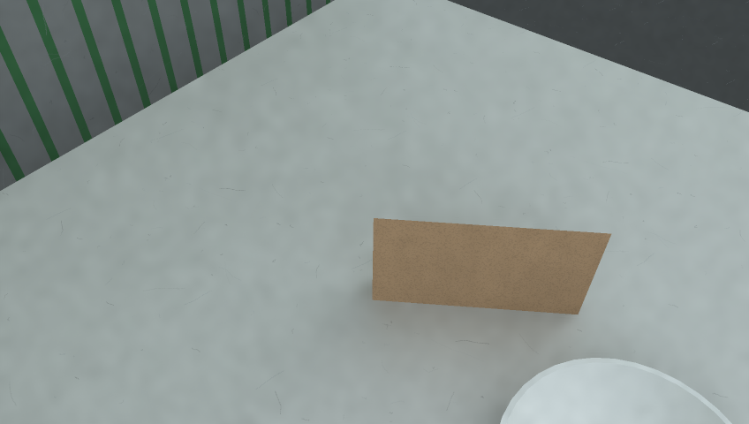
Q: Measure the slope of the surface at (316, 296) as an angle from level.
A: 0°
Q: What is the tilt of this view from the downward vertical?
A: 44°
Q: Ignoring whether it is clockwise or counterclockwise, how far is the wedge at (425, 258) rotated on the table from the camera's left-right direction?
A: 5°
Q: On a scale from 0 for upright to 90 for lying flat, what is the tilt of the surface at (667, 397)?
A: 42°
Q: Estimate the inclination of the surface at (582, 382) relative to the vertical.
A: 43°
